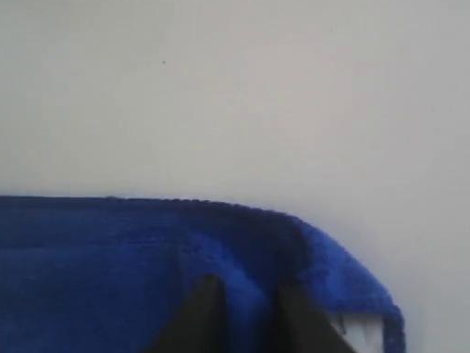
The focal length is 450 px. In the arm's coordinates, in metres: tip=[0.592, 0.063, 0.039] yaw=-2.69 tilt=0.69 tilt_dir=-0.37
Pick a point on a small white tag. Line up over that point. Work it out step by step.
Small white tag: pixel (364, 339)
Spot straight below the gripper: (296, 299)
Gap right in the image ≈ 0.025 m
Gap up in the image ≈ -0.009 m
Image right, in the arm's axes = (cos(yaw), sin(yaw)) = (cos(-2.69), sin(-2.69)) = (-0.900, -0.436)
Image up, in the arm's axes = (-sin(yaw), cos(yaw)) = (0.436, -0.900)
Move = gap right · image right + gap up · image up = 0.025 · (-0.900, -0.436) + (-0.009) · (0.436, -0.900) = (-0.026, -0.003) m
Target = tip + move = (0.592, 0.063) + (-0.026, -0.003) = (0.566, 0.060) m
Distance to move = √((-0.026)² + (-0.003)²) = 0.026 m
Already lined up (within 0.02 m)? 0.026 ≥ 0.02, so no
